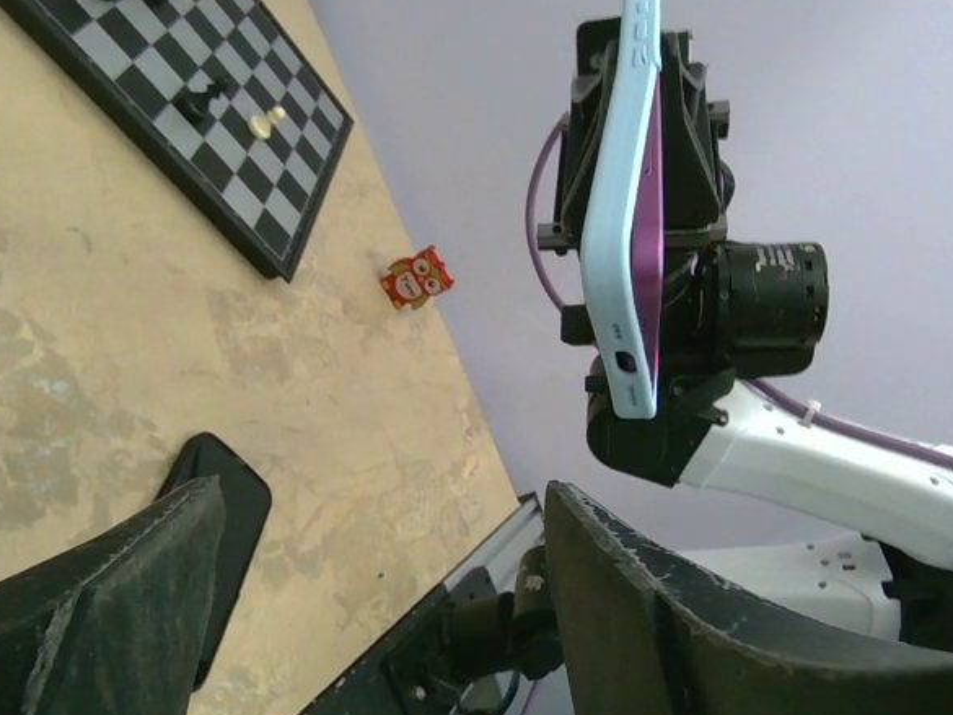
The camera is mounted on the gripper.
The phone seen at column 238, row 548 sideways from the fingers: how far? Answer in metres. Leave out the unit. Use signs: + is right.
-0.107
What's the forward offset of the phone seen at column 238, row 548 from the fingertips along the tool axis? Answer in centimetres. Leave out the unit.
13.6
